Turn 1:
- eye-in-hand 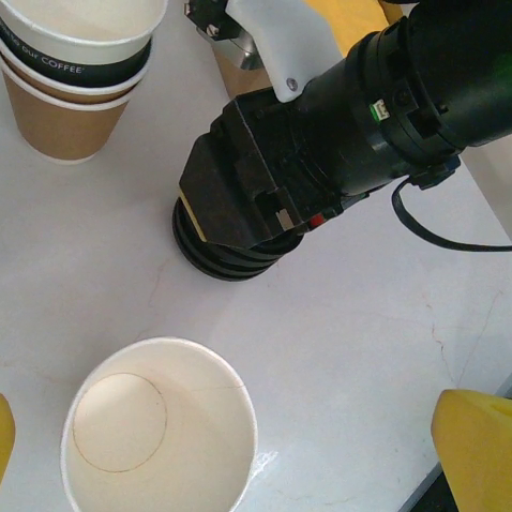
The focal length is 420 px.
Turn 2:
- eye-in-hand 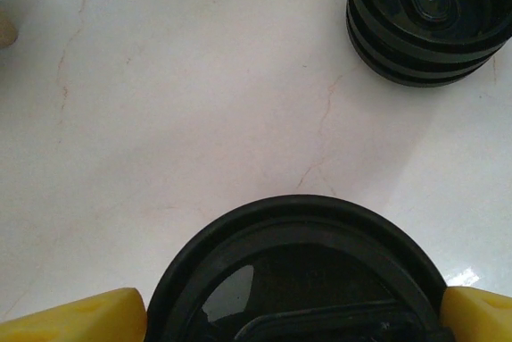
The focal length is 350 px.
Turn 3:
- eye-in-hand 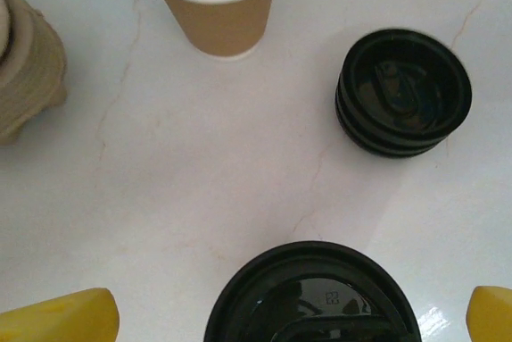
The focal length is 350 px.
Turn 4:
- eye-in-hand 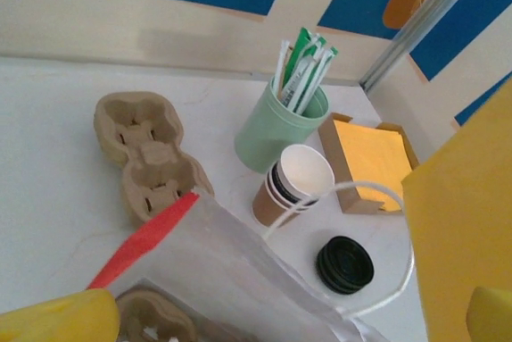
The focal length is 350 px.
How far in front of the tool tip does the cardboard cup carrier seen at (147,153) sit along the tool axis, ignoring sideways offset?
About 35.4cm along the axis.
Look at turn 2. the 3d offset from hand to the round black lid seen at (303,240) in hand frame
I'd say 0.3cm right, 1.7cm up and 0.7cm forward.
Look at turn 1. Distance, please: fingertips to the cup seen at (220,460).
The gap is 12.7cm.
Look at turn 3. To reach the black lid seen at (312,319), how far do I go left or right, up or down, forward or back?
That's 0.8cm right, 3.5cm down and 2.7cm forward.
